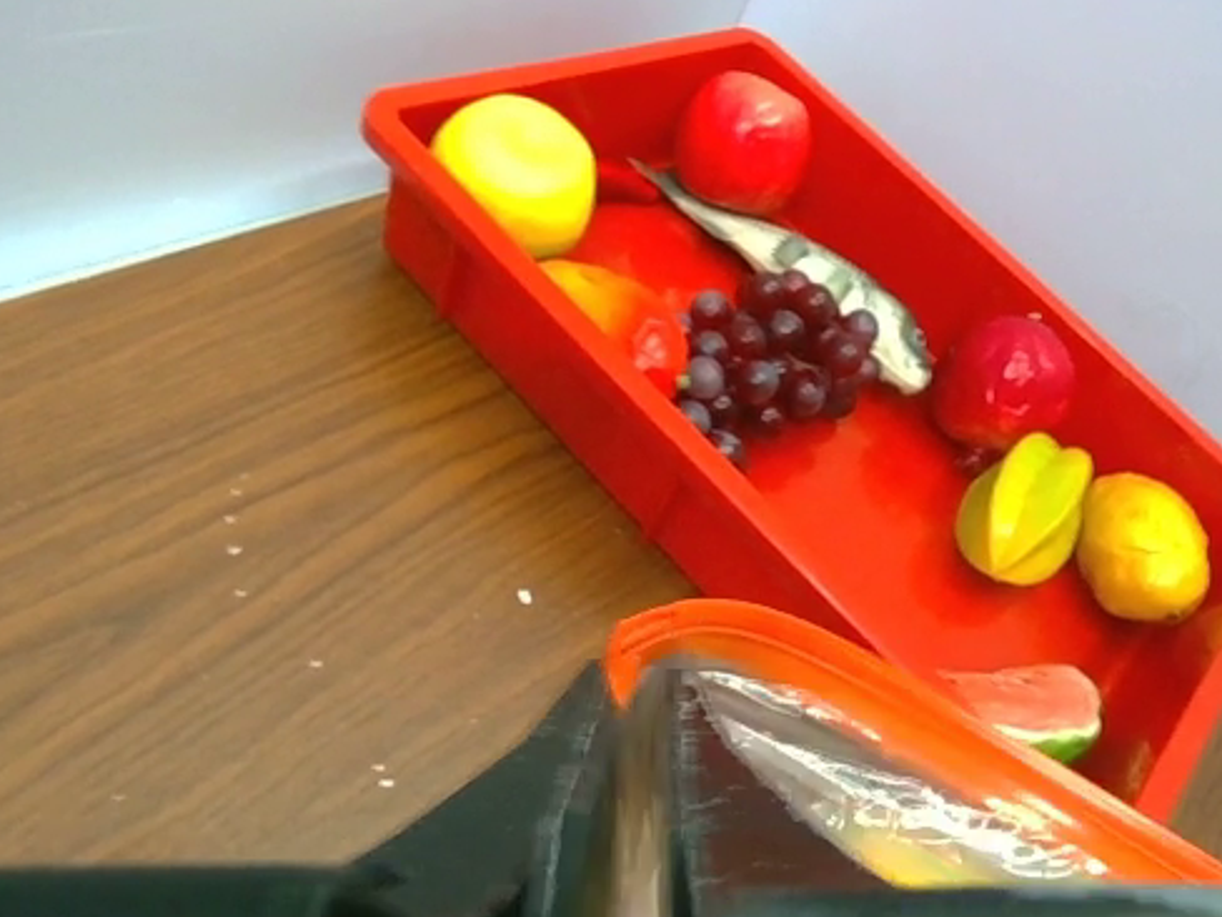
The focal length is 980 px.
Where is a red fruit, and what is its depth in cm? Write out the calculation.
Position in the image: (744, 129)
Edges: (681, 121), (805, 162)
Size in the image = √((805 - 681)² + (162 - 121)²) = 131 px
Physical size ≈ 7.5 cm
Depth = focal length · physical size / size in the image = 980 · 7.5 / 131 = 56.1 cm
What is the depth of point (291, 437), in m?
0.397
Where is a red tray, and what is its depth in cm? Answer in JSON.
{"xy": [835, 532], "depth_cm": 48.2}
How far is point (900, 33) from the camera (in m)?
0.619
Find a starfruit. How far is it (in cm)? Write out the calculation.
Position in the image: (1017, 524)
Edges: (968, 490), (1080, 527)
Size in the image = √((1080 - 968)² + (527 - 490)²) = 118 px
Physical size ≈ 5.8 cm
Depth = focal length · physical size / size in the image = 980 · 5.8 / 118 = 48.2 cm
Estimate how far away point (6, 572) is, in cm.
32.5
